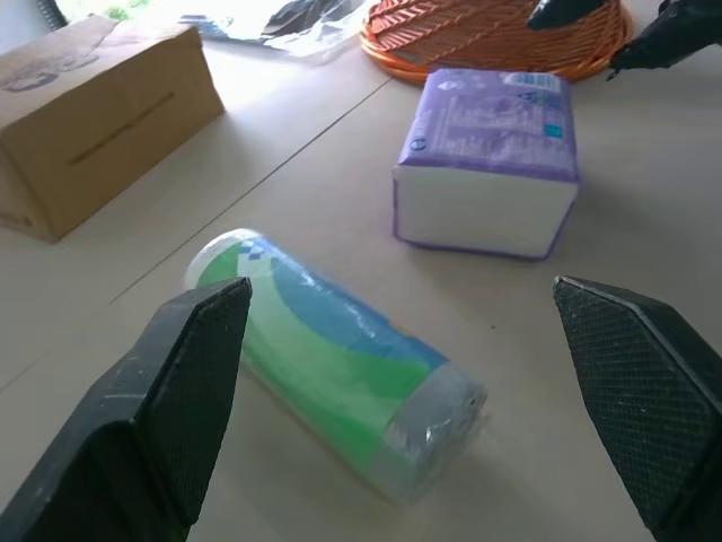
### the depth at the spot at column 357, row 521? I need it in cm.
15.5 cm

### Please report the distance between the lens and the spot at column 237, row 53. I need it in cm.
46.8 cm

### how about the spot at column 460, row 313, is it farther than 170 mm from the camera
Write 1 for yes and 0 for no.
1

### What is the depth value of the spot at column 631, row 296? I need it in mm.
79 mm

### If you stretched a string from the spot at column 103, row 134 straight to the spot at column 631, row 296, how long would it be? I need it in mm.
324 mm

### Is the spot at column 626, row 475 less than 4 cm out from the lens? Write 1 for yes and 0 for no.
0

